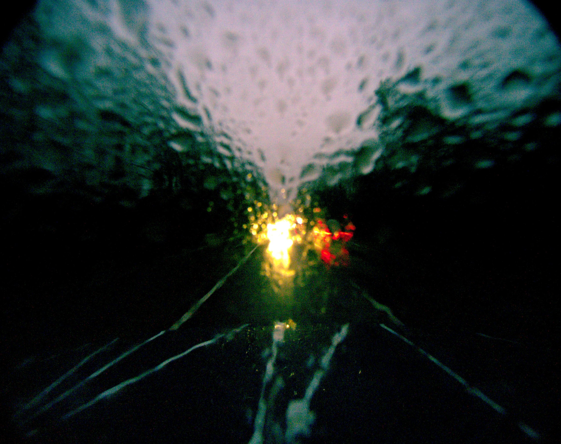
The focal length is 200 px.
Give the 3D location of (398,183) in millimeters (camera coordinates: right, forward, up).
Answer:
(19555, 32936, 6769)

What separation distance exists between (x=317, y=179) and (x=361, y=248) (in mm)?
55469

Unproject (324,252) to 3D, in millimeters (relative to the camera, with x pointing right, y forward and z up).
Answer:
(2392, 10996, -1556)

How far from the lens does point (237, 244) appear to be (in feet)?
51.6

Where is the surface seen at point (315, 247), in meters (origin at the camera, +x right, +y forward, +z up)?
(2.14, 12.59, -1.49)

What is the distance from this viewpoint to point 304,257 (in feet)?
30.0

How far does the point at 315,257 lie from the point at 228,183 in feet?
117

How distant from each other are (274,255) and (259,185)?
48882 mm

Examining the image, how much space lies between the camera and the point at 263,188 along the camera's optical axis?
56.3 meters

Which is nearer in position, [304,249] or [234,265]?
[234,265]

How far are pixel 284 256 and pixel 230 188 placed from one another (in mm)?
30262

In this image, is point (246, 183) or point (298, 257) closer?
point (298, 257)

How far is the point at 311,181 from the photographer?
7668 cm

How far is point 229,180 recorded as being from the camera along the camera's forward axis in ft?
130

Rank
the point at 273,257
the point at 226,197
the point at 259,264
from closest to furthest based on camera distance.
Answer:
the point at 259,264, the point at 273,257, the point at 226,197

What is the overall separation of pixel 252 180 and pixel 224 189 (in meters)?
27.6

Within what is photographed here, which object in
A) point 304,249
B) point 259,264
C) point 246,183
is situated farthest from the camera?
point 246,183

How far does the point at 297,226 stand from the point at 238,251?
104 ft

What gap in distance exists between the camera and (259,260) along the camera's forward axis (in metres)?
8.80

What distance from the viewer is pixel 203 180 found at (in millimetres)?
21492

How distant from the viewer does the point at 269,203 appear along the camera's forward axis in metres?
74.4

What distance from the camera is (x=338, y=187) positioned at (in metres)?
56.3
